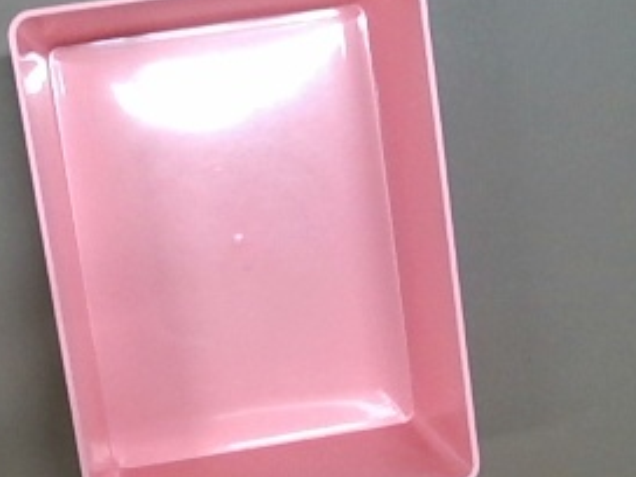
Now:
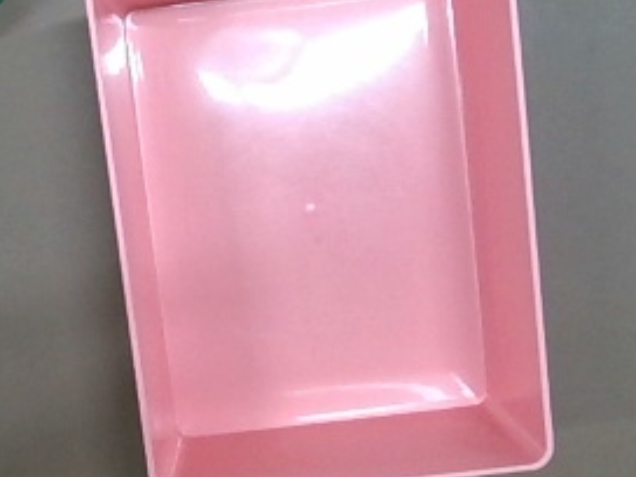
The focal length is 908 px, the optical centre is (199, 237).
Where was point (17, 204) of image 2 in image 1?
out of view
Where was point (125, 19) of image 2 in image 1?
[48, 57]
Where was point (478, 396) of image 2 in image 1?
[405, 415]
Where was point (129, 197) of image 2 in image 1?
[59, 235]
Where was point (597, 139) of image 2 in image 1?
[509, 162]
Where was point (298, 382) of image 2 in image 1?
[232, 409]
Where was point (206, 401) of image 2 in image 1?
[142, 432]
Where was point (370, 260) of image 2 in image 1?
[298, 287]
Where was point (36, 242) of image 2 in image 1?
out of view
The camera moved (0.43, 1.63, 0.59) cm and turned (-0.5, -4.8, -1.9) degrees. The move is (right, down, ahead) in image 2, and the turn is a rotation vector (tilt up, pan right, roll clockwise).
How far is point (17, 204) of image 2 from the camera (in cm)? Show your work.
Match in image 1: out of view, so can't triangulate
Depth ≈ 62.6 cm
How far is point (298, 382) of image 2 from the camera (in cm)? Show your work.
Match in image 1: (232, 409)
Lens distortion: small
With the camera's turn undone = (232, 409) rotated by (0.5, 4.8, 1.9) degrees = (303, 404)
Shift in y = 404 - 382 = 22 px
Pixels from centre = 404 - 237 = 167 px
Depth = (focal length * move down - pixels from centre * move ahead) / shift = (908 * 1.63 - 167 * 0.59) / 22 = (1480.04 - 98.53) / 22 = 1381.51 / 22 = 62.8 cm
